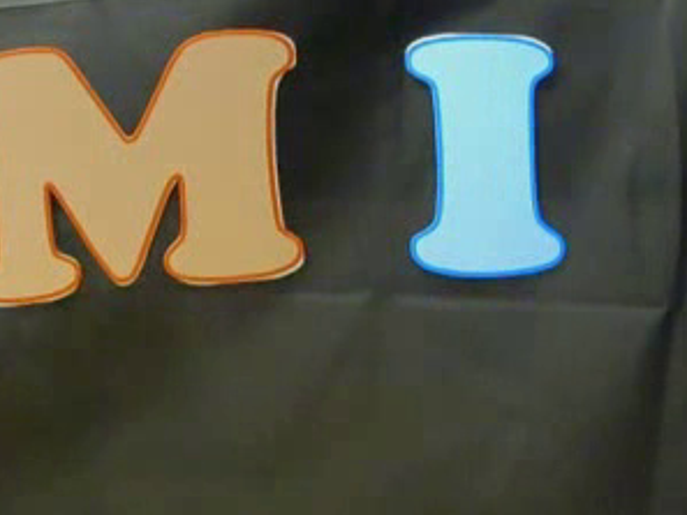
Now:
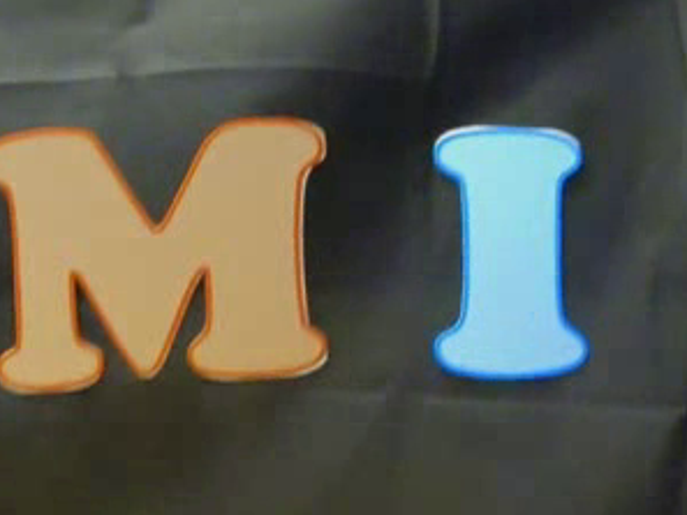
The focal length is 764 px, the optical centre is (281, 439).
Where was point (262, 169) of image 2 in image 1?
[232, 78]
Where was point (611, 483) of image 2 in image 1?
[592, 385]
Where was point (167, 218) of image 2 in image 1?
[139, 128]
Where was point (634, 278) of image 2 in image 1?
[611, 179]
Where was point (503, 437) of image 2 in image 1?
[481, 336]
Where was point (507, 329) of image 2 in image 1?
[483, 228]
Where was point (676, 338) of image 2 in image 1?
[654, 238]
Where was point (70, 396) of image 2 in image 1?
[48, 308]
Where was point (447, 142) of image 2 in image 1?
[418, 48]
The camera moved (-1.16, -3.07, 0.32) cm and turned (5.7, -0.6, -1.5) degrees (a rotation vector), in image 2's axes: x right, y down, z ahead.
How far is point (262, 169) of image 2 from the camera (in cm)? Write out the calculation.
Same point in image 1: (232, 78)
Lens distortion: too large to triangulate
Estimated depth ≈ 70.9 cm
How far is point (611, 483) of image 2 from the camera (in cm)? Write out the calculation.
Same point in image 1: (592, 385)
Lens distortion: too large to triangulate
Estimated depth ≈ 70.2 cm
